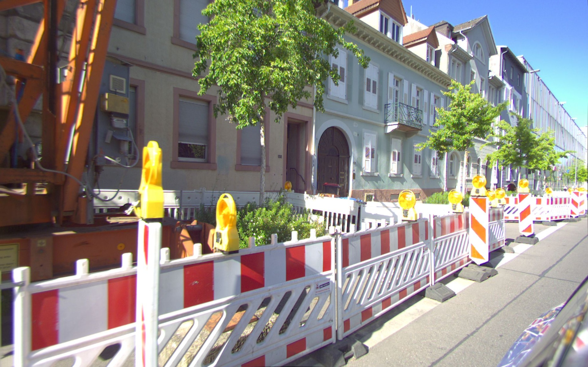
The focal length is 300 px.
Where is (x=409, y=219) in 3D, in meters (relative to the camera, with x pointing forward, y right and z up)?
(6.27, 2.46, -0.79)

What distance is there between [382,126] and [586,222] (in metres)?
9.26

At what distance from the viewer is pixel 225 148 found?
10.2 m

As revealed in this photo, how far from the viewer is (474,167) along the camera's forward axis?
26607 mm

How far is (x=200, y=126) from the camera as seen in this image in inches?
387

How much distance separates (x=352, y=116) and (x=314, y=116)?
8.99 feet

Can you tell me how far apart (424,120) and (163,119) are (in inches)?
665

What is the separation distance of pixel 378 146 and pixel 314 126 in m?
5.15

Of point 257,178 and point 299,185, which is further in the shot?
point 299,185

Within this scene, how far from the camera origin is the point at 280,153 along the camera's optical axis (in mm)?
11850

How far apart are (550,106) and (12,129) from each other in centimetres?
6763

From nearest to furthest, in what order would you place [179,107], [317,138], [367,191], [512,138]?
1. [179,107]
2. [317,138]
3. [367,191]
4. [512,138]

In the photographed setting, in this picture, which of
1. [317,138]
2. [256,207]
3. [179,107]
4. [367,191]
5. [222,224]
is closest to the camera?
[222,224]

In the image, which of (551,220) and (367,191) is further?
(367,191)

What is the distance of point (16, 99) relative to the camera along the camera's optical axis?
2.20m

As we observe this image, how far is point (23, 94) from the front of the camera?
2.69m

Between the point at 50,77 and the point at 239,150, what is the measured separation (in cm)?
786

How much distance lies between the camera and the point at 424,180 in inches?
794

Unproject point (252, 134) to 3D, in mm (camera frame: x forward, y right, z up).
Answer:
(11185, -1368, 1629)

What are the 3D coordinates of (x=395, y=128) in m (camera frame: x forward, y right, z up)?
(17.03, 5.91, 2.79)

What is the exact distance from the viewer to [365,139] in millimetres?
15645

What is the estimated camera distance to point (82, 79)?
266cm
